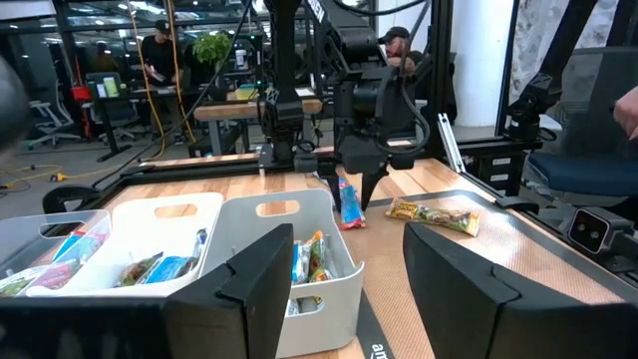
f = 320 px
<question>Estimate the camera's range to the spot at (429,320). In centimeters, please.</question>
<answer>Roughly 8.8 centimeters from the viewpoint.</answer>
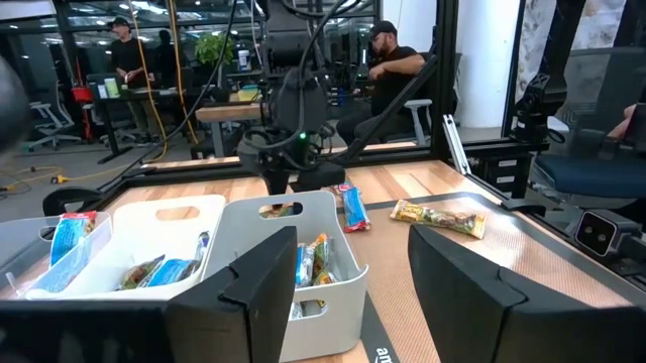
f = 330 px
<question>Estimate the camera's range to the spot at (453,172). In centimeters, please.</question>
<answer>Roughly 70.9 centimeters from the viewpoint.</answer>
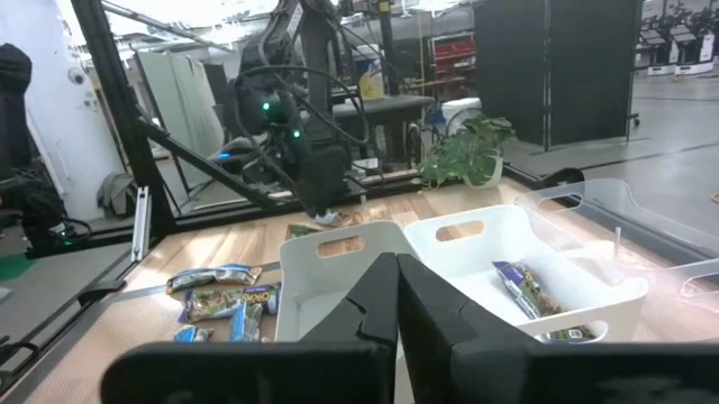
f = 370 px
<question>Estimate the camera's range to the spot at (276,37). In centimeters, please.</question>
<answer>Roughly 53.6 centimeters from the viewpoint.</answer>
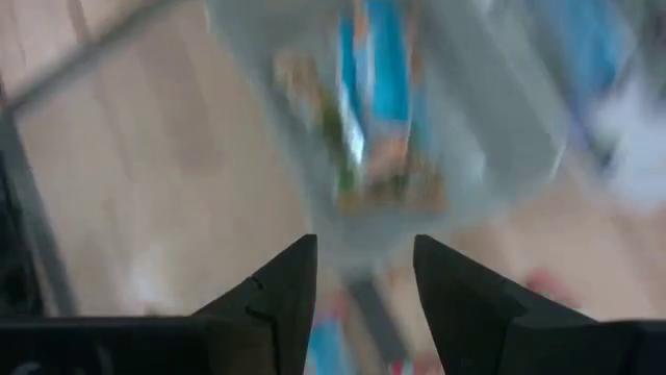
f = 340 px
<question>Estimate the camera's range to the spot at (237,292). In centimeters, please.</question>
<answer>Roughly 6.7 centimeters from the viewpoint.</answer>
